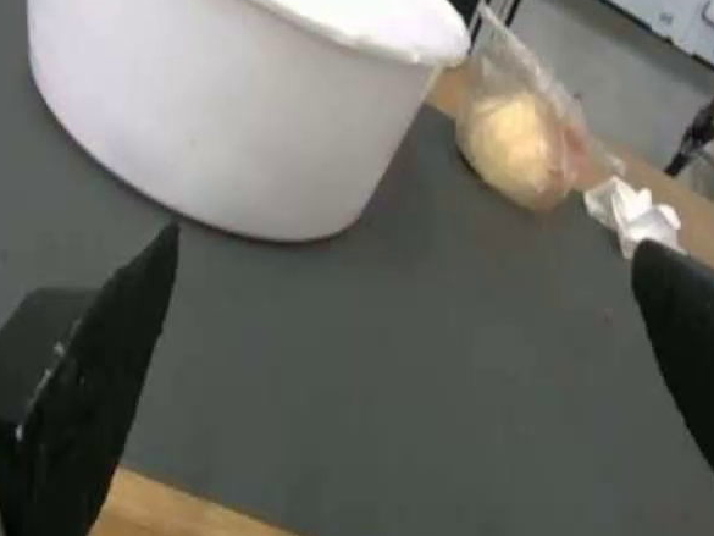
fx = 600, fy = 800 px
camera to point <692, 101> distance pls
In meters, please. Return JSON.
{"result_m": 3.174}
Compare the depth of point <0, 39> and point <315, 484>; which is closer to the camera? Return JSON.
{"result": "point <315, 484>"}
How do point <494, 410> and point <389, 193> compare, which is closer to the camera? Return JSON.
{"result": "point <494, 410>"}
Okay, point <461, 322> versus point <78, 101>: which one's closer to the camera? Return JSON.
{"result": "point <78, 101>"}
